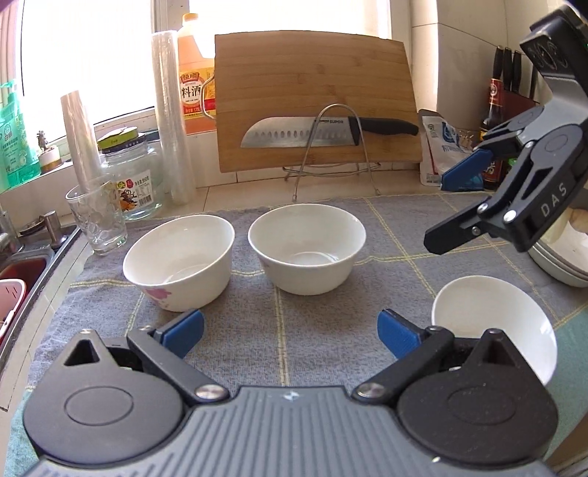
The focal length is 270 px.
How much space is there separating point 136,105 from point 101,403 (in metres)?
0.661

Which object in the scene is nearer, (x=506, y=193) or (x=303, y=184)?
(x=506, y=193)

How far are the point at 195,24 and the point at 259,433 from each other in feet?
1.740

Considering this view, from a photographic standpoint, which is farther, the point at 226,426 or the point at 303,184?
the point at 303,184

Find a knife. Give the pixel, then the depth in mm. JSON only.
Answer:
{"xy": [323, 130], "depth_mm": 377}

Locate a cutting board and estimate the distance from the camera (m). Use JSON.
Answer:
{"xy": [316, 99], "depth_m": 0.372}

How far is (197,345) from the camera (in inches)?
7.59

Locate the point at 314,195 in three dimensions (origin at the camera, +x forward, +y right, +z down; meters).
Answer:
(0.418, 0.032, -0.077)

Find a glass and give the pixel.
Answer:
(97, 220)

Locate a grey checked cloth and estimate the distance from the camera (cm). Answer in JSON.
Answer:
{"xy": [323, 323], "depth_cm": 21.3}

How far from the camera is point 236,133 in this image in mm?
361

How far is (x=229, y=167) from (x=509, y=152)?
0.339 meters

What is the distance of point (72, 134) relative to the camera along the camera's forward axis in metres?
0.286

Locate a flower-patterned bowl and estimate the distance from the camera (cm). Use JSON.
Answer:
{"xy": [180, 262], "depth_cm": 24.7}

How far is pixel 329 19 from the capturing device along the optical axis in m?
0.477

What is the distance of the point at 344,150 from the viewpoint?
39.2 cm

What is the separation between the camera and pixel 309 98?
14.55 inches

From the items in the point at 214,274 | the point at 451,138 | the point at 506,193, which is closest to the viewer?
the point at 506,193

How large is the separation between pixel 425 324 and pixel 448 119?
0.512 meters

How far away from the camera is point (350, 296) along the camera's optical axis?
0.237 m

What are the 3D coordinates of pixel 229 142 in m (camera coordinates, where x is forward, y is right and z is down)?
(0.363, -0.090, -0.146)

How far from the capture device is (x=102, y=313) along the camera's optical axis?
0.218m

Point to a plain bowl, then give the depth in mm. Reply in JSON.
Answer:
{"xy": [307, 248], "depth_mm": 282}
